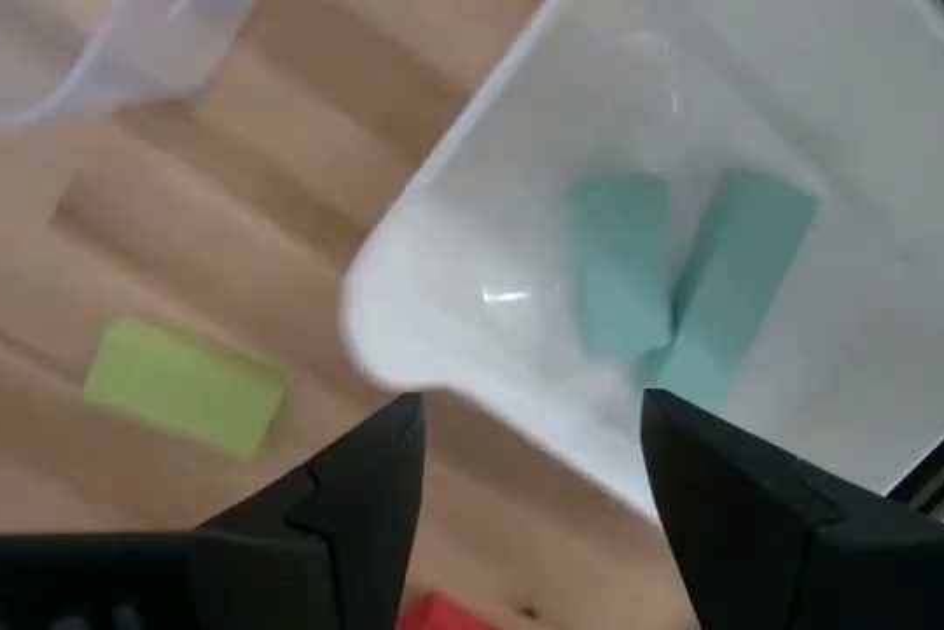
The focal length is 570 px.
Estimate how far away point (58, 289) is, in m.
0.197
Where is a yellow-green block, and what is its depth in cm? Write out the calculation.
Location: (201, 392)
Opposite edges: (97, 356), (274, 416)
Size in the image = sqrt((274 - 97)^2 + (416 - 356)^2) = 187 px
Physical size: about 6.1 cm
Depth = focal length * physical size / size in the image = 570 * 6.1 / 187 = 18.6 cm
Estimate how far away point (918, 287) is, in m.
0.231
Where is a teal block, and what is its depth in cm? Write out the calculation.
Location: (621, 203)
Opposite edges: (617, 177), (626, 357)
Size in the image = sqrt((626 - 617)^2 + (357 - 177)^2) = 180 px
Physical size: about 6.5 cm
Depth = focal length * physical size / size in the image = 570 * 6.5 / 180 = 20.6 cm
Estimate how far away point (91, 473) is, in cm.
21.8
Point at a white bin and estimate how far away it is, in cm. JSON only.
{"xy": [23, 60], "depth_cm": 17.7}
